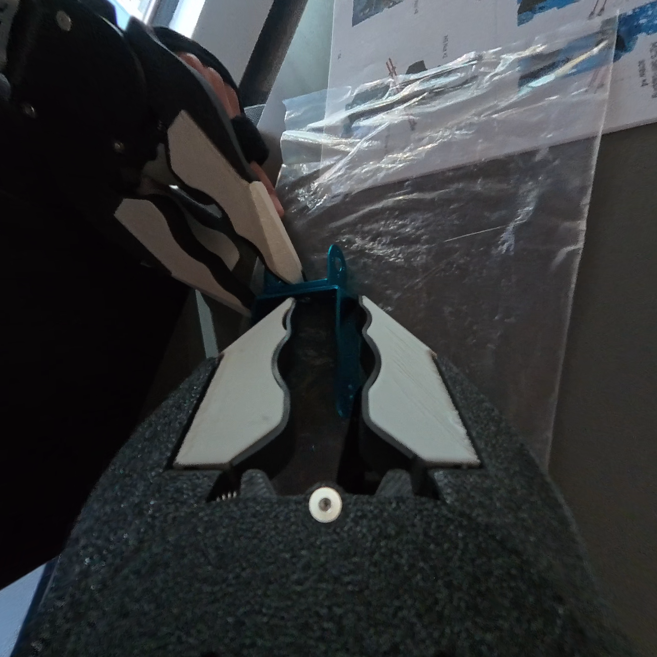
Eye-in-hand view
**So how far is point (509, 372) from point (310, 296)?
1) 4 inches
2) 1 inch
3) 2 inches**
1)

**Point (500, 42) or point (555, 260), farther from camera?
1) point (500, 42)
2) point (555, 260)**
1)

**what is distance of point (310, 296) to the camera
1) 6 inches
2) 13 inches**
1)

